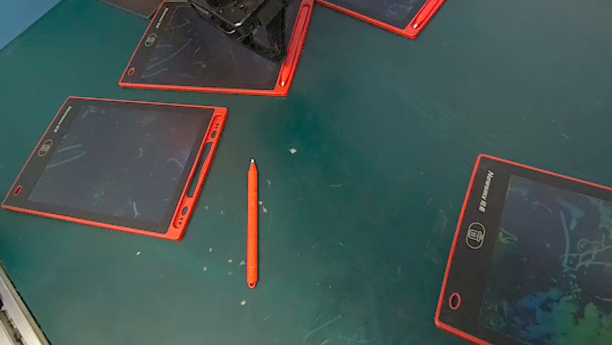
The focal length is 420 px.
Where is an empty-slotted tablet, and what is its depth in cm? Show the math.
Pixel: (112, 168)
Edges: (102, 227), (126, 101)
Size in the image = √((126 − 102)² + (227 − 101)²) = 128 px
Physical size ≈ 14.8 cm
Distance = focal length × physical size / size in the image = 420 × 14.8 / 128 = 48.6 cm
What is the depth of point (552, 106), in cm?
39.3
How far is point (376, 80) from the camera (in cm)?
45.1
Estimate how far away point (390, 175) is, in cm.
38.9
